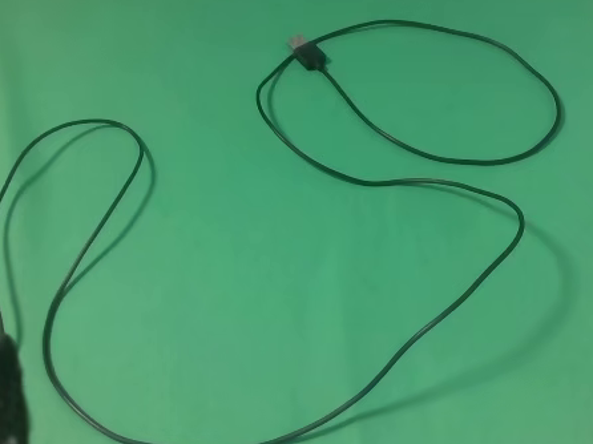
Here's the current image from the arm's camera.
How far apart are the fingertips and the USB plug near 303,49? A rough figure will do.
0.41 metres.
